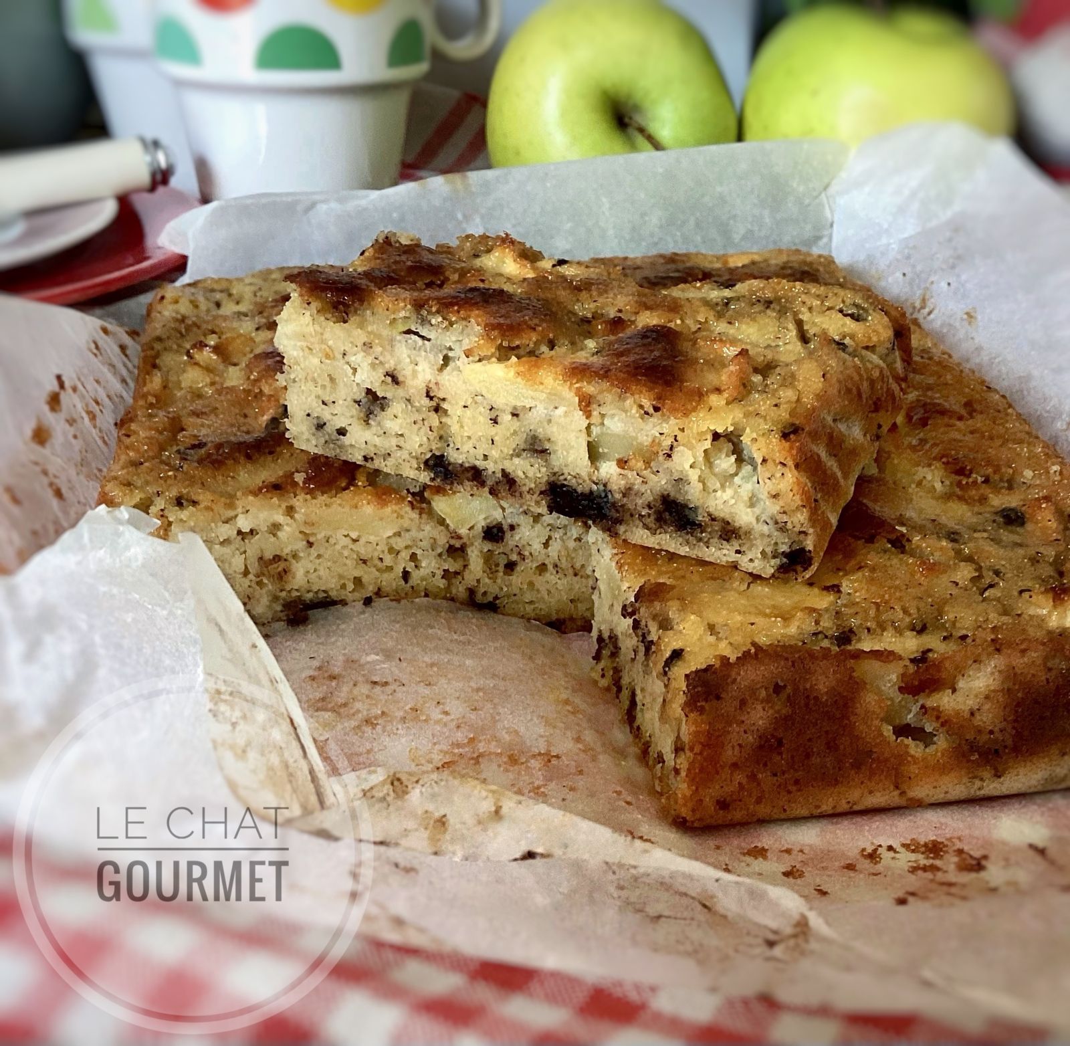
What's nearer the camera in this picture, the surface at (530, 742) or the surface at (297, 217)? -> surface at (530, 742)
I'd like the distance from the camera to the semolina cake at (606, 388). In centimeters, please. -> 34.5
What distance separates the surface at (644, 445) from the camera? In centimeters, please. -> 35.0
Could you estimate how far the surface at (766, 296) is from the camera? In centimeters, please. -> 38.9
